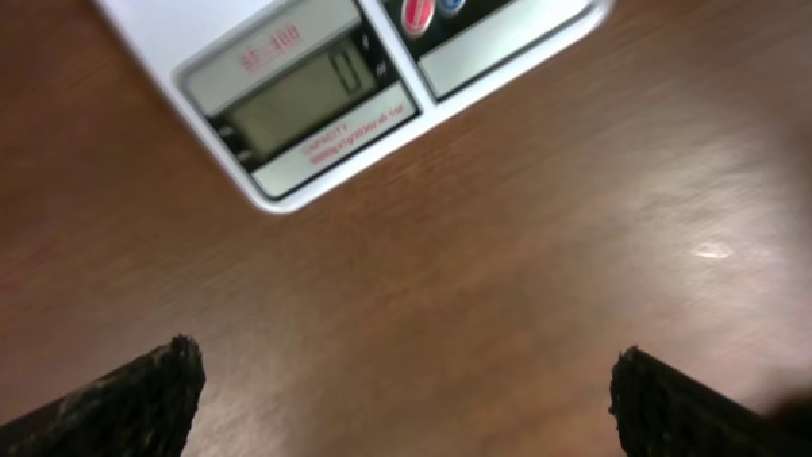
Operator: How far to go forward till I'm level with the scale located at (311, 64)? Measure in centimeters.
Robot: Approx. 9.0 cm
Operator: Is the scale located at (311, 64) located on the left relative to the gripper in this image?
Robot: Yes
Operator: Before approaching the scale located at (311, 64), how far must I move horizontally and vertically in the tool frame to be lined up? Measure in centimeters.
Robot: Left 3.6 cm and up 5.2 cm
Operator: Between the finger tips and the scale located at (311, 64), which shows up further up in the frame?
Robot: The scale located at (311, 64)
